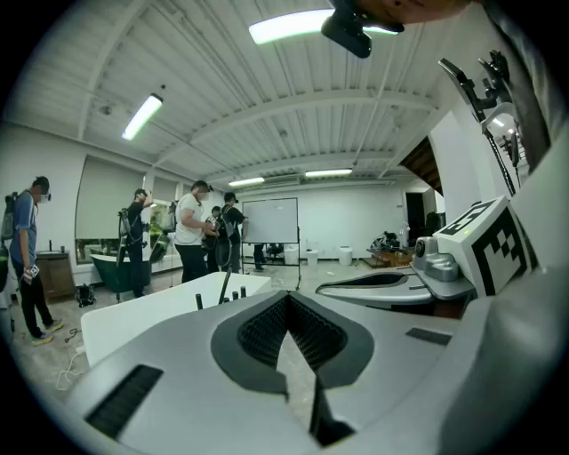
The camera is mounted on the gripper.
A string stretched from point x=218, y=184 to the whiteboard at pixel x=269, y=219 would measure 10.2ft.
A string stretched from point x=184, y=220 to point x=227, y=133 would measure 5.9ft.
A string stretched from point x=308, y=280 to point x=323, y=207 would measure 8.2ft.
